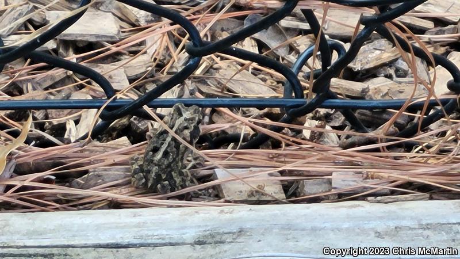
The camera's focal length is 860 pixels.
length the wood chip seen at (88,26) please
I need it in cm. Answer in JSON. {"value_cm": 3.4}
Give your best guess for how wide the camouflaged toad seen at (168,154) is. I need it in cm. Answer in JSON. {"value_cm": 2.2}
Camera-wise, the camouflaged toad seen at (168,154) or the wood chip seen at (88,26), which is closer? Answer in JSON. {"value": "camouflaged toad"}
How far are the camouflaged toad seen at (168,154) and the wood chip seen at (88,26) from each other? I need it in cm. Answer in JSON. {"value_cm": 11.4}
